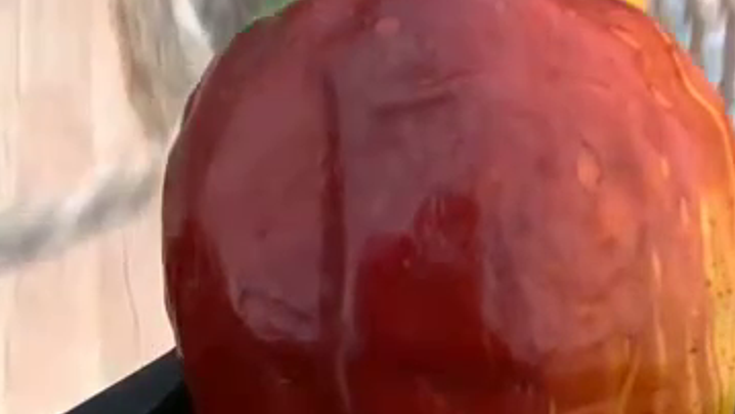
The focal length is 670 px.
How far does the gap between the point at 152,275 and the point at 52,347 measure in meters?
0.065

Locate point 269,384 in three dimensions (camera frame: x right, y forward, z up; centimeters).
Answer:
(-1.0, 6.7, -1.8)

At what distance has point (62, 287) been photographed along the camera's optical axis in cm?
37.1

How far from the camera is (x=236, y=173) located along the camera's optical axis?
0.070 meters

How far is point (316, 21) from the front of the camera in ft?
0.235

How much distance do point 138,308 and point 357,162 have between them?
0.332 metres

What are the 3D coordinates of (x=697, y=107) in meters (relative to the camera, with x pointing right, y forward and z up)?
(0.036, 0.072, 0.011)

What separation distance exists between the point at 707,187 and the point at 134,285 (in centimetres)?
34.9

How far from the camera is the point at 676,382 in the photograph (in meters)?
0.065

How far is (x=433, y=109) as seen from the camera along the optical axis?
0.065 meters

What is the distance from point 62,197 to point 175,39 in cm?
23.4

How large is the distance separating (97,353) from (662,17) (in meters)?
0.376

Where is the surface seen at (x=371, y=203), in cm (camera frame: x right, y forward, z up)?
(0.0, 6.4, 0.0)

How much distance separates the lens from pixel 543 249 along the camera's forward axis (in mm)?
62

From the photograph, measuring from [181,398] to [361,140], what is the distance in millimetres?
41

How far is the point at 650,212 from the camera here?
0.214 feet

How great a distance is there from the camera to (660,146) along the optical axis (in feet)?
0.220

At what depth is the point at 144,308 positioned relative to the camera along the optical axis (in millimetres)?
367
